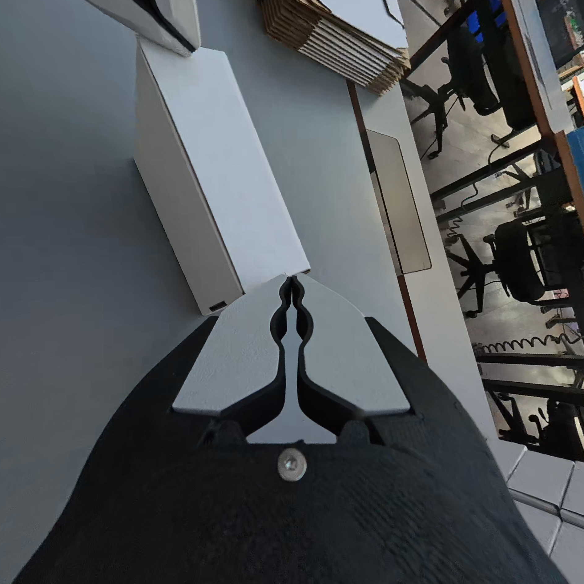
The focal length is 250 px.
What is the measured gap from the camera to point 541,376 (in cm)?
261.6

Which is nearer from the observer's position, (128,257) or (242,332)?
(242,332)

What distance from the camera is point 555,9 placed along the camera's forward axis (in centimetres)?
158.3

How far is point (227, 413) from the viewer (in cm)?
6.3

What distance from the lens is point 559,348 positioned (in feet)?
10.034

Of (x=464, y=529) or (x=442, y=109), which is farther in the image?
(x=442, y=109)

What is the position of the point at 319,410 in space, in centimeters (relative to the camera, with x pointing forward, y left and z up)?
(7.2, -0.8, -3.4)

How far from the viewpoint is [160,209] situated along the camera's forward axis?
206 mm

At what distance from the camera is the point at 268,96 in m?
0.315

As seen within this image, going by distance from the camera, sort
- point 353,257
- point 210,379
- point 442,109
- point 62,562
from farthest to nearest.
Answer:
point 442,109 → point 353,257 → point 210,379 → point 62,562

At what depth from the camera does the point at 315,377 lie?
2.84 inches

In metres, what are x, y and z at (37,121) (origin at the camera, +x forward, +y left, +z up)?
(0.186, 0.191, 0.129)

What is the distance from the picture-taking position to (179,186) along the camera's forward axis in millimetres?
157

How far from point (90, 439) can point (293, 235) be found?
198mm

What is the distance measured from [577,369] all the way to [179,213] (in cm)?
434.3

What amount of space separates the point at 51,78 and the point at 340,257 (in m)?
0.314

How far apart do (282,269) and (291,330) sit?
0.433 ft

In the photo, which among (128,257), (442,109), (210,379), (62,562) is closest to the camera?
(62,562)

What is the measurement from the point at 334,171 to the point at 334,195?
3.8cm

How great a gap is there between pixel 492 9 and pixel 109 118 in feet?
7.003

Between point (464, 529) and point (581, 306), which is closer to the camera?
point (464, 529)

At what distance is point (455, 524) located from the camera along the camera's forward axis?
0.139 feet

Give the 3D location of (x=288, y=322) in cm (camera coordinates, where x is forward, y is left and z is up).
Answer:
(27.4, 0.4, -3.3)
